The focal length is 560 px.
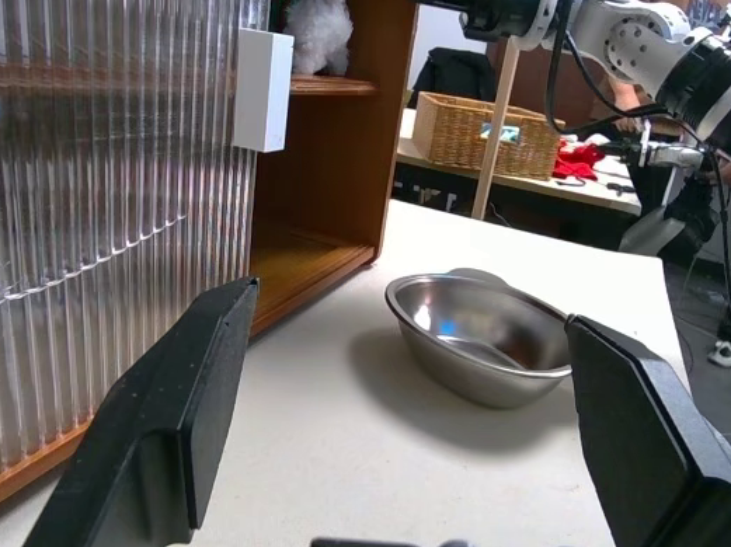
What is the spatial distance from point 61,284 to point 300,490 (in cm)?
13.6

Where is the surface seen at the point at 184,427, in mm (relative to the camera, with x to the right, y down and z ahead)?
(-22, 19, 68)

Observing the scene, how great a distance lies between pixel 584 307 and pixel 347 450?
0.293 m

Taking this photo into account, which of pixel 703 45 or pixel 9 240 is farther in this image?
pixel 703 45

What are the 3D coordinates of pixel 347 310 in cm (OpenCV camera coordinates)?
(-1.4, 2.9, 43.1)

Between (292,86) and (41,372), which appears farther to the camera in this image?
(292,86)

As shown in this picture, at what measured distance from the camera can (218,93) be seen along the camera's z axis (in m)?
0.254

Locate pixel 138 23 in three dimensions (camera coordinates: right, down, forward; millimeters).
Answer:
(-84, -93, 205)

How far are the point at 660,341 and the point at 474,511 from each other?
264 millimetres

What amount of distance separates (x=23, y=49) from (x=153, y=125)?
0.059m

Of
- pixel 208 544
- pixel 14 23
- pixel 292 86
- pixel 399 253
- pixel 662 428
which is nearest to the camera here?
pixel 662 428

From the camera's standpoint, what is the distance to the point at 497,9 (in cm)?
37.9

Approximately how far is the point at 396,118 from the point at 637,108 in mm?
186

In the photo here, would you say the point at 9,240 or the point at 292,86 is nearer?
the point at 9,240

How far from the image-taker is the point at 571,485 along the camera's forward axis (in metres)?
0.276

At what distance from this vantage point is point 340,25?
0.394 m

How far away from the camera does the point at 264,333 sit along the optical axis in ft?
1.275

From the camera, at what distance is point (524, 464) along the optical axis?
28.7 cm

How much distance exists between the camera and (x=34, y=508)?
0.222 meters

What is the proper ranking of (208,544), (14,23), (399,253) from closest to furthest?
(14,23)
(208,544)
(399,253)

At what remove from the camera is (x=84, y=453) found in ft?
0.217

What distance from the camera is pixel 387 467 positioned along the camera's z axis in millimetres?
276

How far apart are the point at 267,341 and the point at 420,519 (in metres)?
0.174
